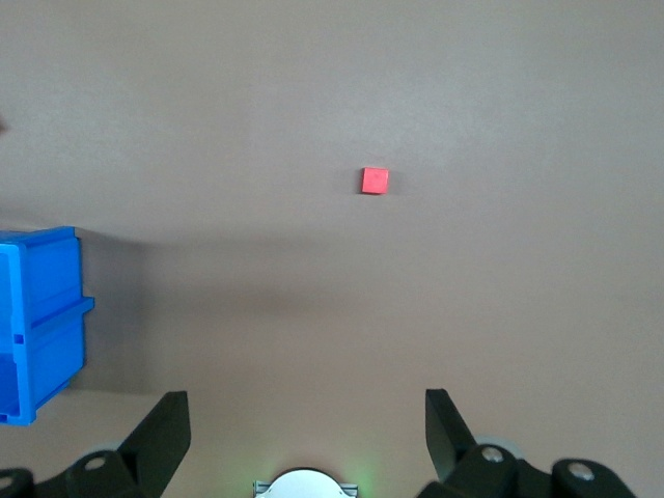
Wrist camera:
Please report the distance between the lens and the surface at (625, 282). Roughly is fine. 25 in
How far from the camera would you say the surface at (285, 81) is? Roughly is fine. 23 in
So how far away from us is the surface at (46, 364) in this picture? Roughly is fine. 22 in
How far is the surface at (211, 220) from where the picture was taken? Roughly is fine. 25 in
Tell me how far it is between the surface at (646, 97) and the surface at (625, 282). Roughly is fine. 11 in
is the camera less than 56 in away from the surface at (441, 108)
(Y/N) Y
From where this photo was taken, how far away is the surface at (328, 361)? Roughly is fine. 26 in
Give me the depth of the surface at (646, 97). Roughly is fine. 23 in
